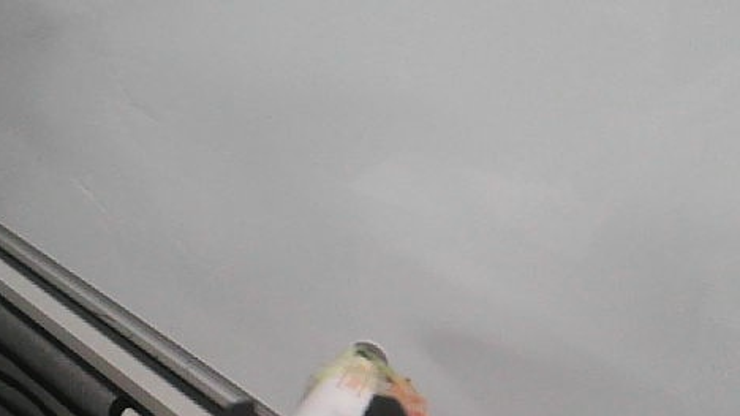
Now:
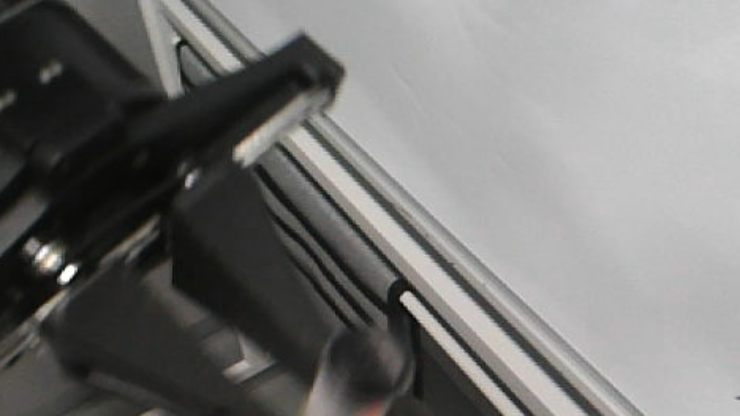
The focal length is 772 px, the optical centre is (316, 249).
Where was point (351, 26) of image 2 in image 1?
[33, 145]
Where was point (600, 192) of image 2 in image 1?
[253, 246]
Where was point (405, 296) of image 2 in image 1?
[127, 413]
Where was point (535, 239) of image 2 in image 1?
[217, 308]
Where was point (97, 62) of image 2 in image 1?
moved
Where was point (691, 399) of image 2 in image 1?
out of view
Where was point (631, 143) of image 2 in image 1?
[264, 195]
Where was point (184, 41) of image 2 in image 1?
out of view
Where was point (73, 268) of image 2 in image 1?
out of view
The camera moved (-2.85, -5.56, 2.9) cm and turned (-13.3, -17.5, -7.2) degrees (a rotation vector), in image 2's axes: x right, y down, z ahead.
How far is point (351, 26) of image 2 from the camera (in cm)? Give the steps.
In image 1: (33, 145)
Lens distortion: small
With the camera's turn undone = (33, 145) rotated by (13.3, 17.5, 7.2) degrees = (298, -56)
Disparity in y = -56 - 26 = -82 px
Pixels from centre = -56 - 249 = -305 px
Depth = (focal length * move down - pixels from centre * move ahead) / disparity = (772 * (-5.56) - (-305) * 2.9) / (-82) = (-4292.32 - (-884.5)) / (-82) = -3407.82 / (-82) = 41.6 cm
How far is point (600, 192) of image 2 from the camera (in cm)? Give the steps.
In image 1: (253, 246)
Lens distortion: small
With the camera's turn undone = (253, 246) rotated by (13.3, 17.5, 7.2) degrees = (507, 67)
Disparity in y = 67 - 192 = -125 px
Pixels from centre = 67 - 249 = -182 px
Depth = (focal length * move down - pixels from centre * move ahead) / disparity = (772 * (-5.56) - (-182) * 2.9) / (-125) = (-4292.32 - (-527.8)) / (-125) = -3764.52 / (-125) = 30.1 cm
